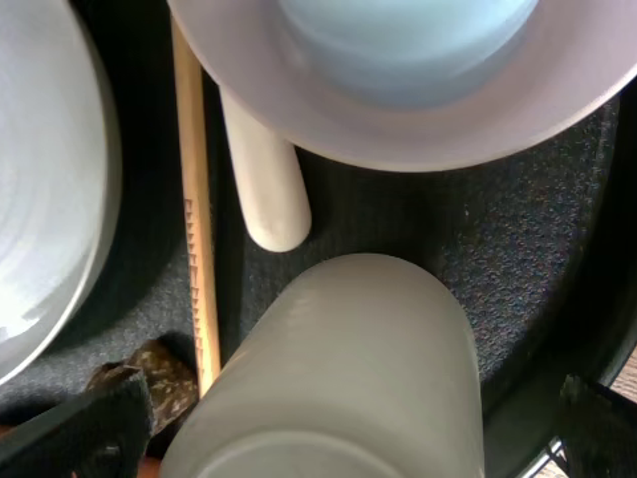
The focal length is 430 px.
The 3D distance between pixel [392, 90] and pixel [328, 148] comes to 5 cm.
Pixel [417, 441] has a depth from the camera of 7 cm.
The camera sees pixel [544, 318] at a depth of 13 cm.
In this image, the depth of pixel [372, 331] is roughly 9 cm.
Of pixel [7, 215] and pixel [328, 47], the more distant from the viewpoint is pixel [7, 215].
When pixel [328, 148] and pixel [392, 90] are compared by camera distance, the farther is pixel [392, 90].
